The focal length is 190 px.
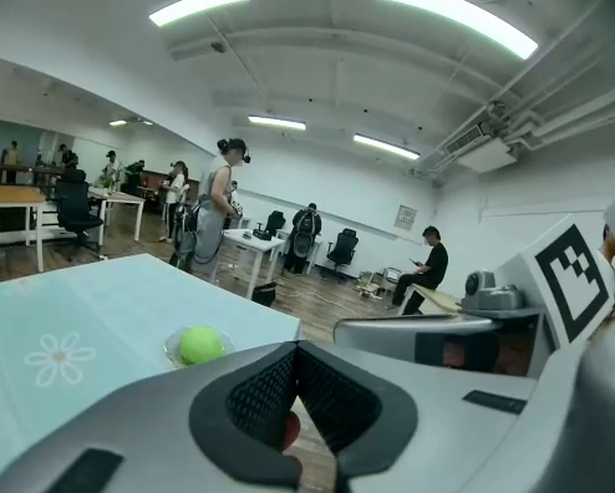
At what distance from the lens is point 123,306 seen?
1.194 feet

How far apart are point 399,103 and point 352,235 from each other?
2.849m

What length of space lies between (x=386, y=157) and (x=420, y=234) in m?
2.069

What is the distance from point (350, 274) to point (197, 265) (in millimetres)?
3877

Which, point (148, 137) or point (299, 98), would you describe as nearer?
point (299, 98)

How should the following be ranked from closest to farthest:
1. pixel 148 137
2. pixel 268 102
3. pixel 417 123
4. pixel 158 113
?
1. pixel 158 113
2. pixel 417 123
3. pixel 268 102
4. pixel 148 137

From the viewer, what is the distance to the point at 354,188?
451.9cm

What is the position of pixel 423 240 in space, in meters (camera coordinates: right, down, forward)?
(2.960, -0.156, 4.437)

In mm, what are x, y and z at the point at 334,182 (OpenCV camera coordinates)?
(674, -1592, 4554)

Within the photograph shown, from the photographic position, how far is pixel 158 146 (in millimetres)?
4377

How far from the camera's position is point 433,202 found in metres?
4.315

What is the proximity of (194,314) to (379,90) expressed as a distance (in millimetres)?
3591

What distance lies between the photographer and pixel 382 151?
3985 millimetres

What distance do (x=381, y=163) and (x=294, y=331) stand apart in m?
4.857

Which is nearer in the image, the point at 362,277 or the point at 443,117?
the point at 443,117

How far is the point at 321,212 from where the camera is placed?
466.6 centimetres

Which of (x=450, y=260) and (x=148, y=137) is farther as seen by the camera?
(x=148, y=137)

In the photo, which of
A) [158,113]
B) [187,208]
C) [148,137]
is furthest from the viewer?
[148,137]

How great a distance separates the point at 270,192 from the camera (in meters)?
4.754

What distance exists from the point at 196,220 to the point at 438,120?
12.472ft

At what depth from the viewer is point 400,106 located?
2.584 meters

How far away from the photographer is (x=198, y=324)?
44.7 cm

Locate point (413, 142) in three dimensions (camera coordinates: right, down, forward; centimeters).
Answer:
(217.1, -209.8, 332.1)
